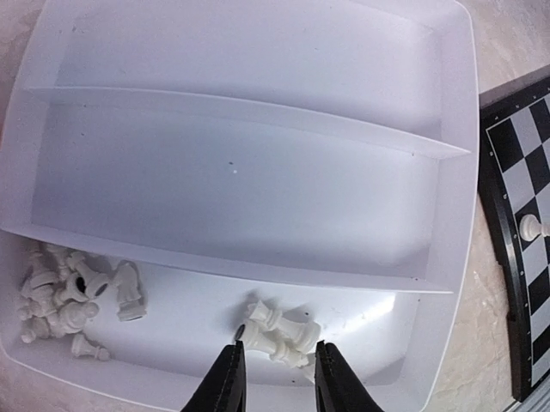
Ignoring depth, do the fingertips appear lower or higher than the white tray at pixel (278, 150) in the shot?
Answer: lower
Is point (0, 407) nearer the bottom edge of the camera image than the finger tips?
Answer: yes
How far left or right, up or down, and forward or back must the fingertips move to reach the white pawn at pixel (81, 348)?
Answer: left: 11.9 cm, down: 5.4 cm, forward: 3.0 cm
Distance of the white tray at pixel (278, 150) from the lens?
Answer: 16.7 cm
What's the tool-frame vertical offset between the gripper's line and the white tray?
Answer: up: 4.2 cm
